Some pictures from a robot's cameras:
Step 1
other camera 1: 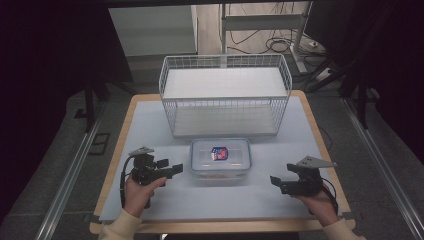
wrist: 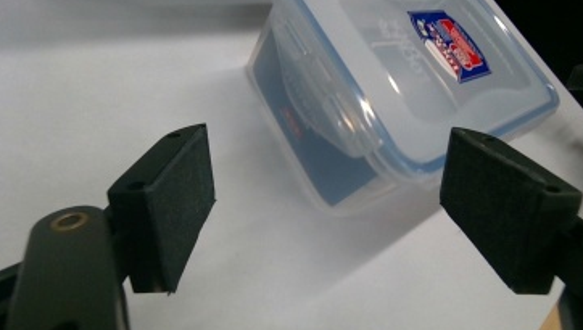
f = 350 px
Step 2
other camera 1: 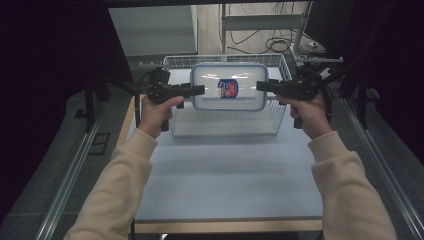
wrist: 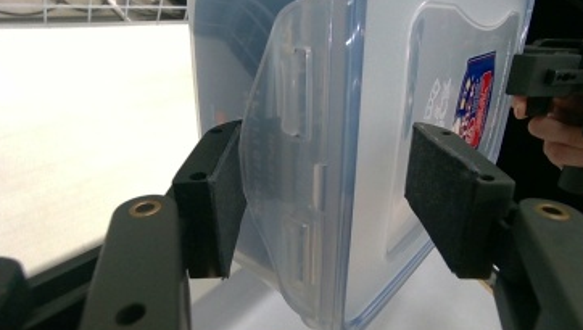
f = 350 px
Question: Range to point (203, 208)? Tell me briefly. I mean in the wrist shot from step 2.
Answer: From the lens, point (203, 208) is about 79 millimeters away.

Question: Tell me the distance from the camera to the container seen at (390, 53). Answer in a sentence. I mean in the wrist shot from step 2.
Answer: In camera coordinates, the container seen at (390, 53) has a depth of 106 millimeters.

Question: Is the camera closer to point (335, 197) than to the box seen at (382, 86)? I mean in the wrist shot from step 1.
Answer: No

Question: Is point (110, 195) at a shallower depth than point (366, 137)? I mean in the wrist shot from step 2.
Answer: No

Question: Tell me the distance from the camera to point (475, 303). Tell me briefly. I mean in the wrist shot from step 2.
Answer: In camera coordinates, point (475, 303) has a depth of 499 millimeters.

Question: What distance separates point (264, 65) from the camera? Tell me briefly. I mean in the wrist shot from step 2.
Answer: Point (264, 65) appears at a camera distance of 99 millimeters.

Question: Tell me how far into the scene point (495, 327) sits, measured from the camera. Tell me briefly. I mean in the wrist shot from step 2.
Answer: The z-distance from the camera to point (495, 327) is 482 millimeters.

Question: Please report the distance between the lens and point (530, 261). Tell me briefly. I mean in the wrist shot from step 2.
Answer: Point (530, 261) sits 61 millimeters from the camera.

